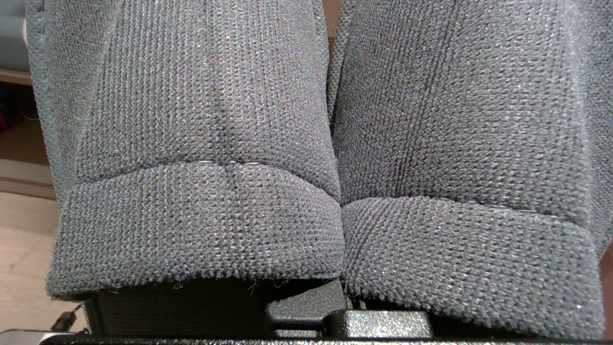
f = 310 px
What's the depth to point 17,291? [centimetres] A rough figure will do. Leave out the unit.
76

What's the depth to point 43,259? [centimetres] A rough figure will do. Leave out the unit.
83

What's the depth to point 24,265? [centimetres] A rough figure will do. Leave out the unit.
81

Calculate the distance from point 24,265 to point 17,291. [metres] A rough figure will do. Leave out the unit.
0.08

